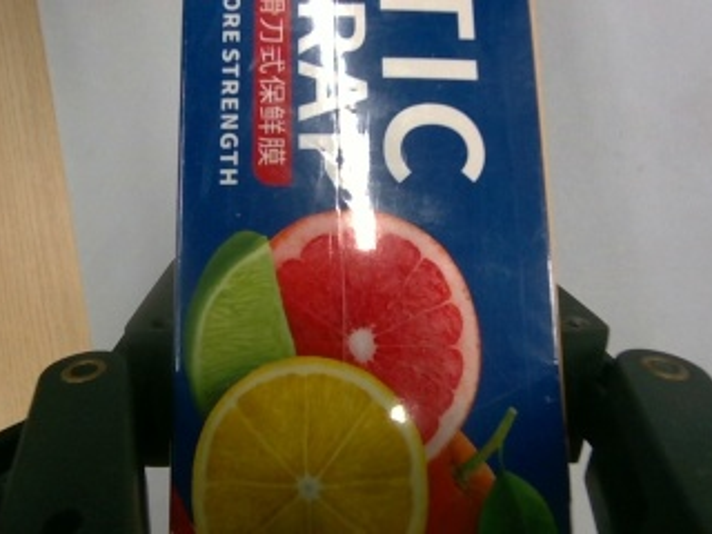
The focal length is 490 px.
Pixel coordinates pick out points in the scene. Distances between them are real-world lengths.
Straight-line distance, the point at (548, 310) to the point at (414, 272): 2cm.
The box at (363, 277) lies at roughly 7cm from the camera.
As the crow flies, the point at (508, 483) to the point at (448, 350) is 2cm.
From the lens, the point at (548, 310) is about 7cm away.
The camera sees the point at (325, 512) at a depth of 7cm.
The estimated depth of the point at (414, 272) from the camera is 7cm.
